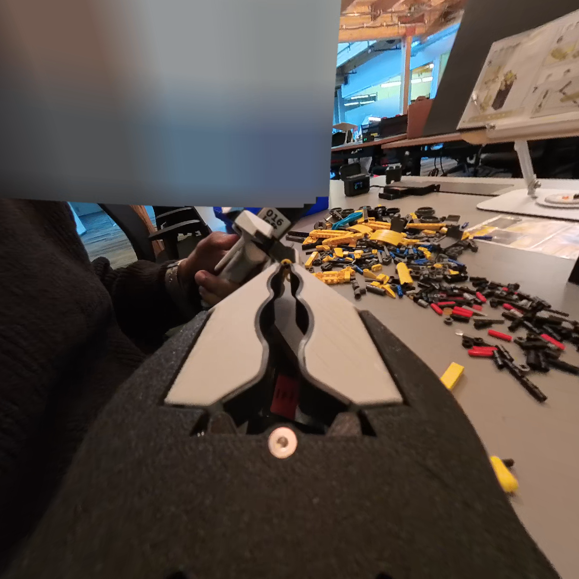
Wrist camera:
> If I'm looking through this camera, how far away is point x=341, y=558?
Around 4 cm.
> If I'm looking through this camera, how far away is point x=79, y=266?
Around 23 cm.
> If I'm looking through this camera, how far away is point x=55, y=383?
Around 16 cm.
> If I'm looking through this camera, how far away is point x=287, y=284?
Around 36 cm.
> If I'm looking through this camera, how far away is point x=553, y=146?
Around 153 cm.
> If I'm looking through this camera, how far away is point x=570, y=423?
Around 15 cm.
